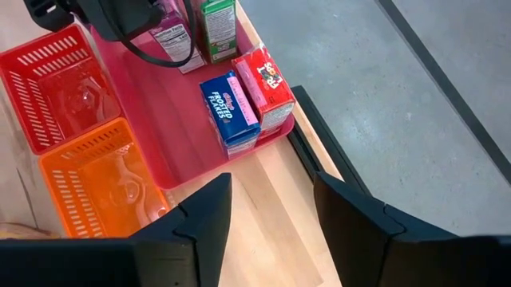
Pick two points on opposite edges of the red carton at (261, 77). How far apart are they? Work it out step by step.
Physical span: about 8.4 cm
Edges: (251, 50), (279, 123)
Span in the image = sqrt((279 - 251)^2 + (123 - 50)^2) = 78 px
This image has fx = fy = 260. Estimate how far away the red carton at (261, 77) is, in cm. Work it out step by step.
Distance from the camera = focal length * physical span / span in the image = 260 * 8.4 / 78 = 28.0 cm
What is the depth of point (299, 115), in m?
0.379
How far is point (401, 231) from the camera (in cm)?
6.1
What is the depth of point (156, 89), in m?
0.394
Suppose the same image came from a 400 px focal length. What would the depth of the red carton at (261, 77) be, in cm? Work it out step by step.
Distance from the camera = focal length * physical span / span in the image = 400 * 8.4 / 78 = 43.1 cm
